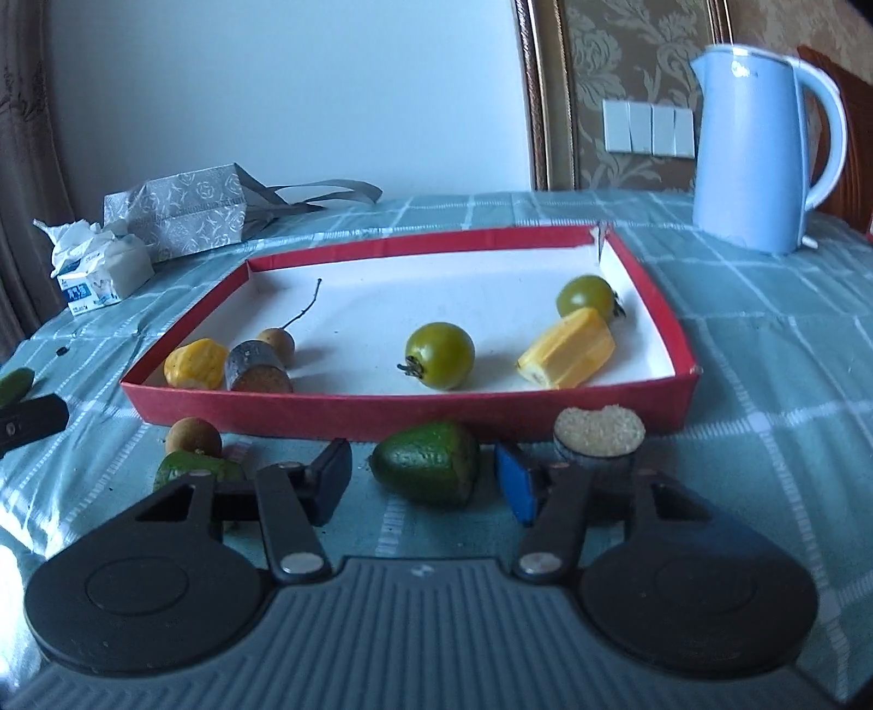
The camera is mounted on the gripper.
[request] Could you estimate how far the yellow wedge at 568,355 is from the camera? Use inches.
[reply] About 7.5 in from the camera.
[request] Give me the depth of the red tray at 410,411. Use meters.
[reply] The camera is 0.167 m from the red tray at 410,411.
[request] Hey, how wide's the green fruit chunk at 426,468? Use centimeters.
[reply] 4.3 cm or so.
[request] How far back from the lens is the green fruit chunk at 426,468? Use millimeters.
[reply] It's about 143 mm away.
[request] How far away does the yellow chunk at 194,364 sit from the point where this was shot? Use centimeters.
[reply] Its depth is about 22.9 cm.
